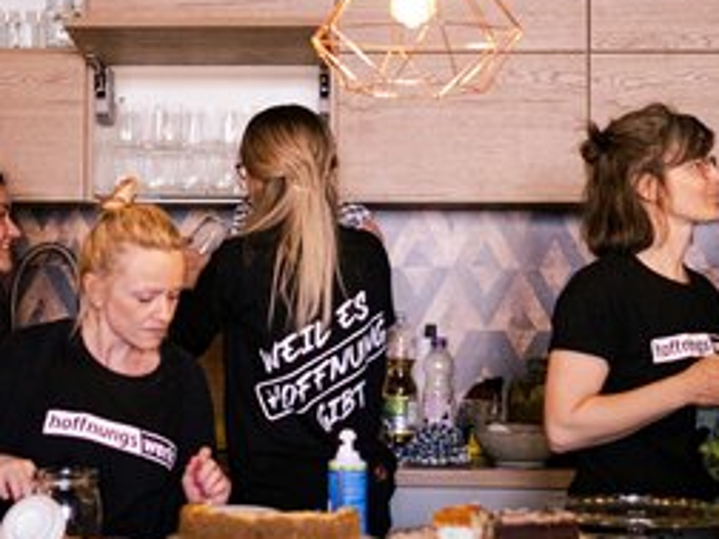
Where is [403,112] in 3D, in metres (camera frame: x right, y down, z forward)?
(0.12, -0.43, 5.03)

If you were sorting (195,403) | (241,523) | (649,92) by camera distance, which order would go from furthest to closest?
(649,92), (195,403), (241,523)

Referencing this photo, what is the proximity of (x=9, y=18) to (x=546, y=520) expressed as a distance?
2.78 metres

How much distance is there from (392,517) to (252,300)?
1233 millimetres

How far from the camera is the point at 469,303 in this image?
5396mm

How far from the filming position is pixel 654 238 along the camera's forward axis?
3.46m

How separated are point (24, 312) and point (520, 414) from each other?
5.03ft

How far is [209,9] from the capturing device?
4970 mm

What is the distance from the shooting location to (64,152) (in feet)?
16.5

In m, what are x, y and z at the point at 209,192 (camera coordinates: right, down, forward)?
(-0.42, -0.22, 5.09)

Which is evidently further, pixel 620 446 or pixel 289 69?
pixel 289 69

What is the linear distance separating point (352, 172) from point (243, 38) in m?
0.48

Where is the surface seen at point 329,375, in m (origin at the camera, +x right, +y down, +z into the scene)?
(-0.06, 0.22, 3.81)

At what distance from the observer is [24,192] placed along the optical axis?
503 centimetres

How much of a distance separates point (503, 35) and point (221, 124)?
0.83 meters

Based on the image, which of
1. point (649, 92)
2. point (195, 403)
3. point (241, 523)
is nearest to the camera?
point (241, 523)

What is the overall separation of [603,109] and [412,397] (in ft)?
3.11

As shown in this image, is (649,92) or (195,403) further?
(649,92)

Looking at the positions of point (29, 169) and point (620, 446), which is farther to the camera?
point (29, 169)

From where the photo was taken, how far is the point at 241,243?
3.80m

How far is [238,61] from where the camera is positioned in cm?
529

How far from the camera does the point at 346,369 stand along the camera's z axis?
12.5 feet

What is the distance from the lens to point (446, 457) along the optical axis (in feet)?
16.1
